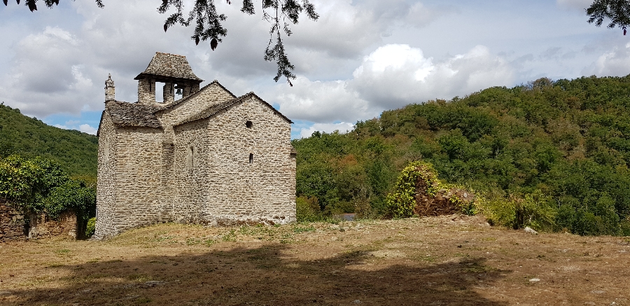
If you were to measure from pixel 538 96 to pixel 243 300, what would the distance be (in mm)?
59872

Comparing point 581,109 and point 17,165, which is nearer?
point 17,165

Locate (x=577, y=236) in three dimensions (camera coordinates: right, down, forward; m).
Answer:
(8.39, 2.66, 13.81)

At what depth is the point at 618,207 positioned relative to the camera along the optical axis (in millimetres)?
35688

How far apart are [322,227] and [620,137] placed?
38.7m

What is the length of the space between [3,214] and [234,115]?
9.57m

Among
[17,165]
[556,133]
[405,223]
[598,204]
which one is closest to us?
[405,223]

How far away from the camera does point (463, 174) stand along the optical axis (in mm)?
38969

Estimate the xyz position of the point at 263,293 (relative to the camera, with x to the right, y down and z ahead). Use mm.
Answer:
(-943, 2565, 7930)

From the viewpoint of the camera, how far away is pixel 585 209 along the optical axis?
3525 cm

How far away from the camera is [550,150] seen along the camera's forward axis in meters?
39.7

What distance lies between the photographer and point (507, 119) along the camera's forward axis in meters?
52.5

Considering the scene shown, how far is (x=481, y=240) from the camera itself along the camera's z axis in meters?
13.4

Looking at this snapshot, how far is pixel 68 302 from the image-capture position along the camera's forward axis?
7332 millimetres

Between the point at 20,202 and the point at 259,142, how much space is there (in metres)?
11.8

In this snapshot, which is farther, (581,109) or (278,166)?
(581,109)

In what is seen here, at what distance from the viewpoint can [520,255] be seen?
417 inches

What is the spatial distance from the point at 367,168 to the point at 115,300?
37.8 metres

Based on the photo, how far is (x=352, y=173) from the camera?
1742 inches

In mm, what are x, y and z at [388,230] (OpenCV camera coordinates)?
(2755, 2926, 16297)

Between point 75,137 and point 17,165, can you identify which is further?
point 75,137

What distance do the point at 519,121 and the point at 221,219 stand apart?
4339cm

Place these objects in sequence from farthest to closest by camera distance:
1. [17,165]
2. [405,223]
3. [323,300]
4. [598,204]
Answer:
[598,204] > [17,165] > [405,223] > [323,300]
